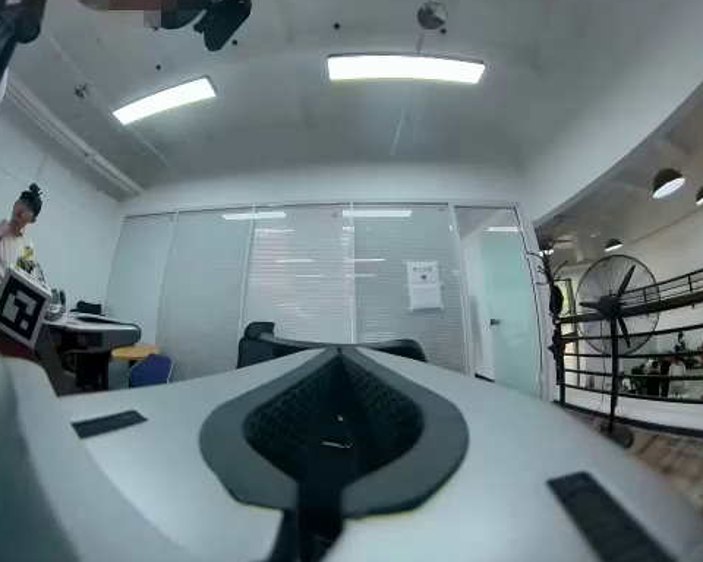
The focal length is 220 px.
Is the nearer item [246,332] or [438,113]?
[246,332]

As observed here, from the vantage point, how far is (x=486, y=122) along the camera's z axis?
85.20 inches

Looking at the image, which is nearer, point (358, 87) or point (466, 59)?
point (466, 59)

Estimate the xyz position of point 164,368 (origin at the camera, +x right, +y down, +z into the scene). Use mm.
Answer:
(-1384, 707, 1347)

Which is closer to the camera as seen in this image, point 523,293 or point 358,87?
point 358,87

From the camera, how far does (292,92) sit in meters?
1.975

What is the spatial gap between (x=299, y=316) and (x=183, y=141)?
311.0cm

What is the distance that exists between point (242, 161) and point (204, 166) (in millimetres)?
599

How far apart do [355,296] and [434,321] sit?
0.802 m

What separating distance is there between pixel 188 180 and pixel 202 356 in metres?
2.242

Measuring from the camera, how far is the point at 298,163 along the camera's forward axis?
7.787ft

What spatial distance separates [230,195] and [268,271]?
1106mm

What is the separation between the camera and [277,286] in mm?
2135

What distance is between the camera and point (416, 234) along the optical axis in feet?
7.305

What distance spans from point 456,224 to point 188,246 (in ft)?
10.027

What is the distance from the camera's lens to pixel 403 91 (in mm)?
1980

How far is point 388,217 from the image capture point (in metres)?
2.257

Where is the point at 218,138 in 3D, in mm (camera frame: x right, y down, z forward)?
(-1914, -1990, 2459)

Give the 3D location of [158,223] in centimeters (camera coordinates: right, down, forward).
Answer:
(-250.5, -66.9, 224.9)

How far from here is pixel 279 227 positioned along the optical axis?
2238mm

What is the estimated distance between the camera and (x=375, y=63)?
3.683 feet
